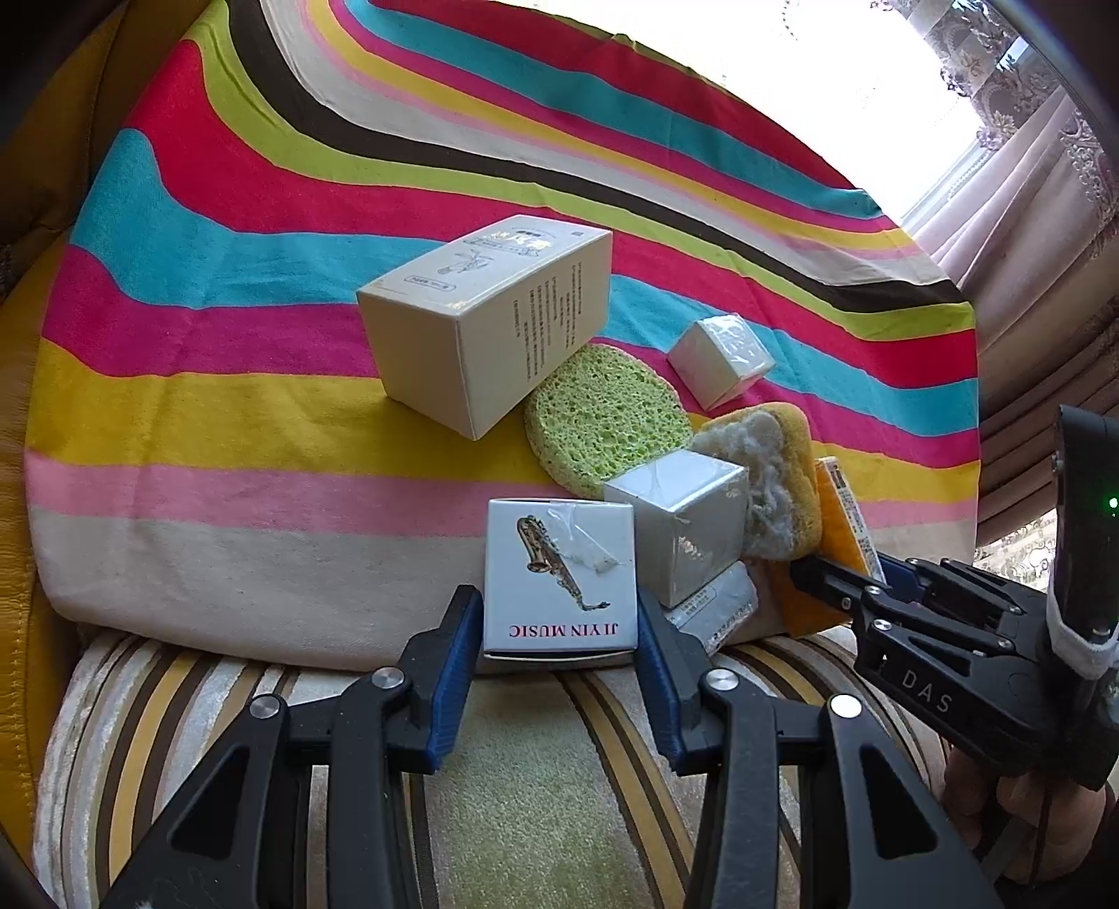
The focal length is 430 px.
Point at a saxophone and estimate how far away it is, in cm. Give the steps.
Location: (554, 563)
Edge pixels: (517, 523), (587, 611)
Apparent size = √((587 − 517)² + (611 − 523)²) = 112 px
Physical size ≈ 2.8 cm
Distance from the camera = focal length × physical size / apparent size = 430 × 2.8 / 112 = 10.8 cm
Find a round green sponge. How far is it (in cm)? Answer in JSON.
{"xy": [602, 419], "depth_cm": 17.7}
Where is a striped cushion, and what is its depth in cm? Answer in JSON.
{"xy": [525, 805], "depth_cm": 8.7}
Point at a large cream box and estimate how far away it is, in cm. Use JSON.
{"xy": [490, 321], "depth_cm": 12.2}
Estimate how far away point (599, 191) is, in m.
0.31
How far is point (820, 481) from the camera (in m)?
0.16
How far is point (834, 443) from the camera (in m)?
0.27
